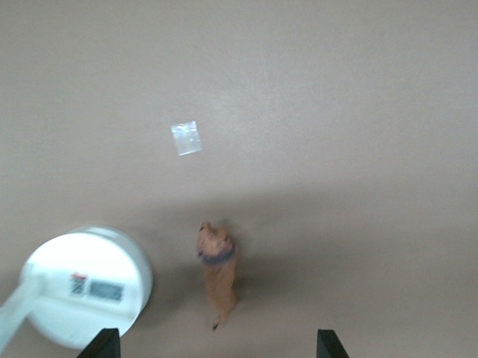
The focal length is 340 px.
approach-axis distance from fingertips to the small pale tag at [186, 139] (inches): 7.2
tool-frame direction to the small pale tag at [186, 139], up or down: up
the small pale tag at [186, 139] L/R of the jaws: left
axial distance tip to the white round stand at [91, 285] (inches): 6.4
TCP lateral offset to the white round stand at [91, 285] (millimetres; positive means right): -137
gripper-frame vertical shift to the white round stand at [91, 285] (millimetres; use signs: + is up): -26
